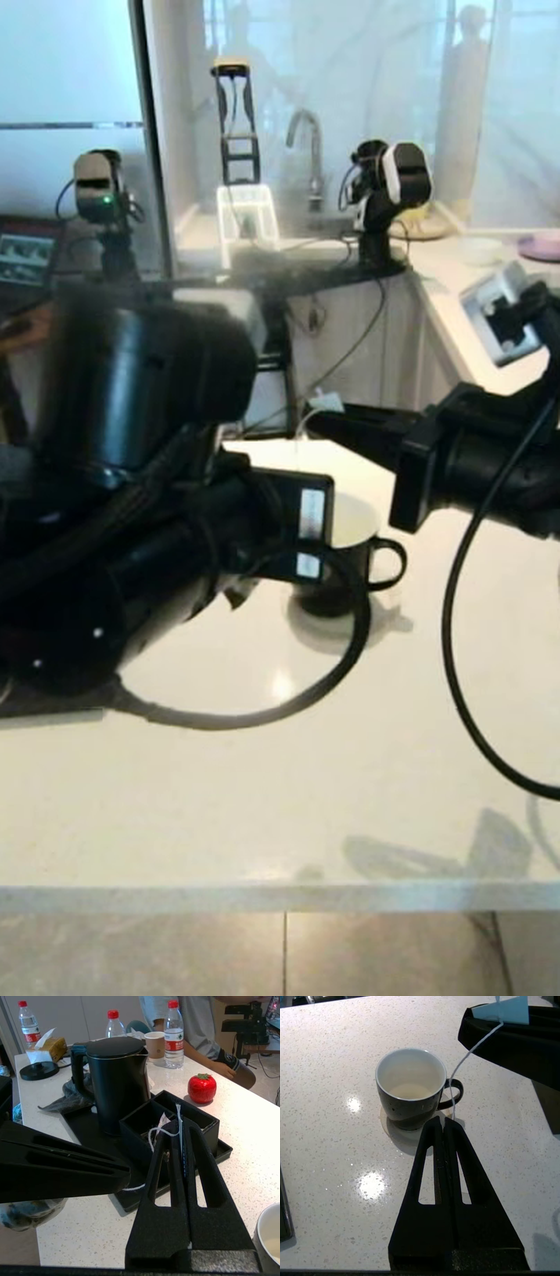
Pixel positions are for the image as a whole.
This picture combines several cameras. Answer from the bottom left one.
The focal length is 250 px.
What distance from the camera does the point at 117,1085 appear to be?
503 millimetres

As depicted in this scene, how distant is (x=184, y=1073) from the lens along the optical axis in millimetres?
832

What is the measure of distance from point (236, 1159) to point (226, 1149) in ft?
0.087

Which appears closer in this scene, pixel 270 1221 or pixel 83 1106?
pixel 270 1221

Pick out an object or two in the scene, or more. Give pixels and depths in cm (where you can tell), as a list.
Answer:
- black kettle [117, 1081]: 49.9 cm
- red strawberry-shaped jar [201, 1088]: 62.4 cm
- black compartment box [205, 1124]
- black tray [84, 1128]: 61.9 cm
- tissue box [47, 1050]: 95.4 cm

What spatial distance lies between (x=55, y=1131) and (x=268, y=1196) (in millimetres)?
489

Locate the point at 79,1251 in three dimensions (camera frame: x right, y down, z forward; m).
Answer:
(-0.086, 0.166, 0.369)

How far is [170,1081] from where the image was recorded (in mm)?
793

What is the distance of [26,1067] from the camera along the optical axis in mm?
949

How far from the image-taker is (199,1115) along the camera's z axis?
465 millimetres

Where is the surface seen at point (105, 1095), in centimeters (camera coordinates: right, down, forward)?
(-6.9, -8.2, 52.3)

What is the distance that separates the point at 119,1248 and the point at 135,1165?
16.6 centimetres

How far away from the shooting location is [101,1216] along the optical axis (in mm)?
412

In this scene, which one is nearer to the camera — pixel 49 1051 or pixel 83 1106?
pixel 83 1106

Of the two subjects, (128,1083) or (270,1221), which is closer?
(270,1221)

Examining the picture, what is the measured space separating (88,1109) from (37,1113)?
0.472 feet

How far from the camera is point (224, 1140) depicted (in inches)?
20.94

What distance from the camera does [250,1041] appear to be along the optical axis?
1.167m
